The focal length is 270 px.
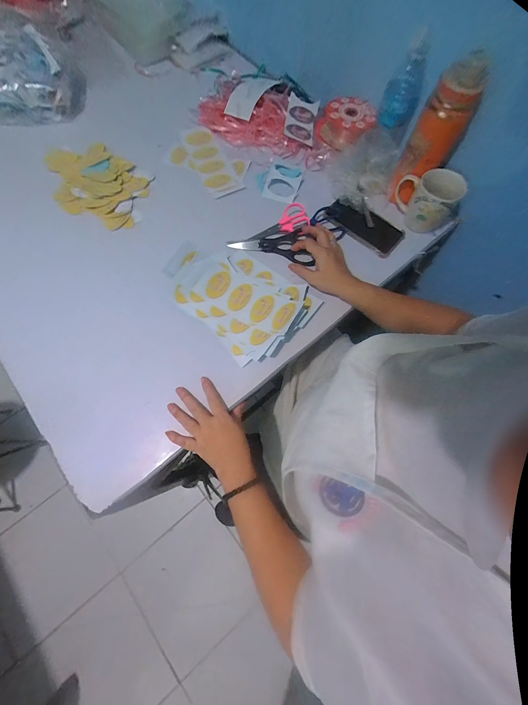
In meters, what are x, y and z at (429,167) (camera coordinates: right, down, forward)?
(0.318, -0.356, 0.523)

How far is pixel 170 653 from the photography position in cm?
94.4

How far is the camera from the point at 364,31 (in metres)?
0.439

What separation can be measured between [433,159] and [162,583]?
1.482 m

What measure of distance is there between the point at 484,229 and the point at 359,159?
28.9 cm

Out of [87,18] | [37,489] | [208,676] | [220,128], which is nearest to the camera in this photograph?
[220,128]

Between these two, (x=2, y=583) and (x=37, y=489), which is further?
(x=37, y=489)

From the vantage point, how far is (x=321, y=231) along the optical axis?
520 mm

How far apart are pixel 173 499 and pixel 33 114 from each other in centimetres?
129.0

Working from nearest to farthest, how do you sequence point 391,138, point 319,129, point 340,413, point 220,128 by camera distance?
point 340,413 < point 391,138 < point 319,129 < point 220,128

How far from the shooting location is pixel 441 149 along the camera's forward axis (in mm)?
490

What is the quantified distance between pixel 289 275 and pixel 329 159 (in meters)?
0.286

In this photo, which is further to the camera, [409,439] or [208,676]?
[208,676]

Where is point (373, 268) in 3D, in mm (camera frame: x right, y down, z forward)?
(259, -198, 639)

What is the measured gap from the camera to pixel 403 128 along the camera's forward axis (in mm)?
498

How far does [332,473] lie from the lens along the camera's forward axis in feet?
0.870

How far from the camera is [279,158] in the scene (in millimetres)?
652

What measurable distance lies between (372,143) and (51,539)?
166.0 centimetres

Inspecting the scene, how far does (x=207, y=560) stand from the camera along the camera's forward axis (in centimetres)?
107.6

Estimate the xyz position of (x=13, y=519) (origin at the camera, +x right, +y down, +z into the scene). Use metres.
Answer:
(-0.963, 0.642, 1.042)

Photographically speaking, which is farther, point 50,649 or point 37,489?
point 37,489

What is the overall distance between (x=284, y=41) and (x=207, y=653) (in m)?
1.880

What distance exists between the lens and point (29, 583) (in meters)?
0.994
